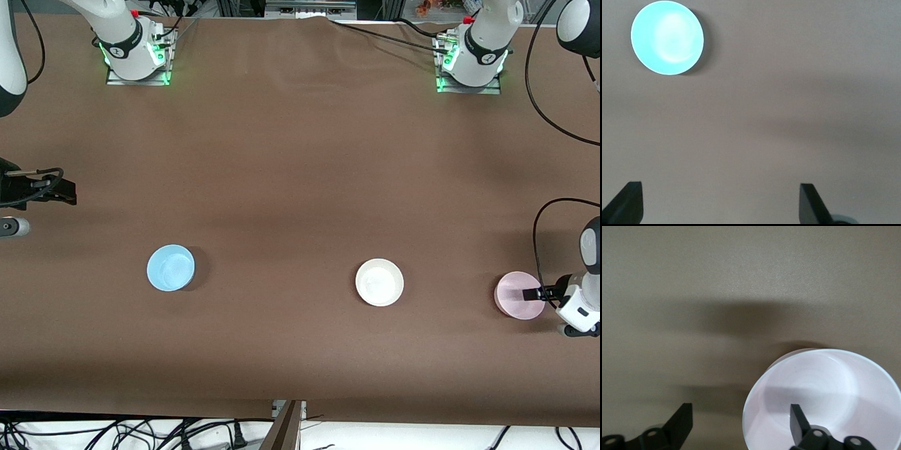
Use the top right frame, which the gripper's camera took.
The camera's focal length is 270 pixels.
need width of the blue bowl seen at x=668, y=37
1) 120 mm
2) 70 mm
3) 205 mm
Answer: 1)
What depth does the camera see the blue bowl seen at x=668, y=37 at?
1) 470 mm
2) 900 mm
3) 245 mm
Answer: 1)
